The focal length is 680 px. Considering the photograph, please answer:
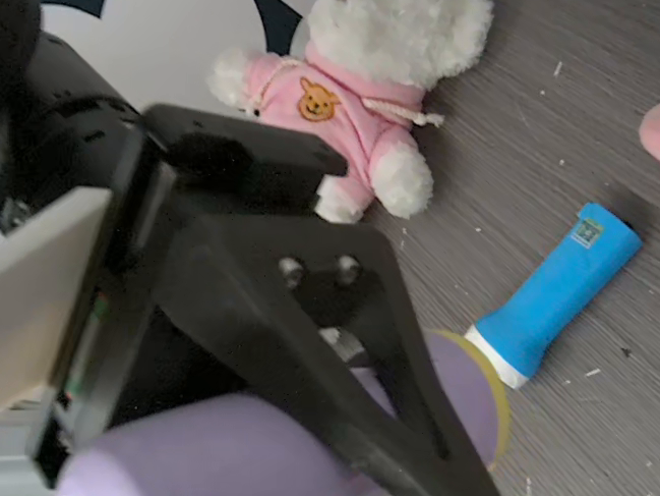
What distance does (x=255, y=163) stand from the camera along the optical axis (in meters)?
0.157

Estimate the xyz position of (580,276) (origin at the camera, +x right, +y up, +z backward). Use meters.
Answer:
(0.152, -0.017, -0.419)

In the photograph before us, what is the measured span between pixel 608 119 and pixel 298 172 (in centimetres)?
35.9

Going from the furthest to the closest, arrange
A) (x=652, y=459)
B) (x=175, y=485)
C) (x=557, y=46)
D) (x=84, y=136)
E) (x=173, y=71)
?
(x=173, y=71)
(x=557, y=46)
(x=652, y=459)
(x=84, y=136)
(x=175, y=485)

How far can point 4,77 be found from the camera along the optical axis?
0.181m

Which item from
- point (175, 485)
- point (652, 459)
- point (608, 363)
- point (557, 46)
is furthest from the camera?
point (557, 46)

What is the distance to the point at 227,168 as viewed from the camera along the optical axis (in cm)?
15.9

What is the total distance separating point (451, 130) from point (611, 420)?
244 millimetres

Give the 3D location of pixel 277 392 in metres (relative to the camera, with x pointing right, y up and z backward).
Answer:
(-0.011, -0.028, -0.138)

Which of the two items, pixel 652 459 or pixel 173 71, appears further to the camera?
pixel 173 71

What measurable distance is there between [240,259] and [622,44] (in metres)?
0.417

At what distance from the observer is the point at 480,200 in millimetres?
517

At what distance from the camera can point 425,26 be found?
0.517 metres

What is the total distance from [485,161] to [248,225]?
1.325 ft

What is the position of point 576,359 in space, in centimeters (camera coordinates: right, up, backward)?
(15.6, -6.7, -43.7)

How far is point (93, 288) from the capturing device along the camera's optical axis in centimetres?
16.1

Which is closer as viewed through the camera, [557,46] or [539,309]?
[539,309]

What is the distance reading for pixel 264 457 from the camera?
0.424 ft

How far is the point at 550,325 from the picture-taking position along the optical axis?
427mm

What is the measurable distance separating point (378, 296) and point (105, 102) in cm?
10.5

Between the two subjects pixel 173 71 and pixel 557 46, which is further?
pixel 173 71

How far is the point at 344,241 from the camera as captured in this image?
170 millimetres

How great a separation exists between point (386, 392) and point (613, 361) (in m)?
0.308
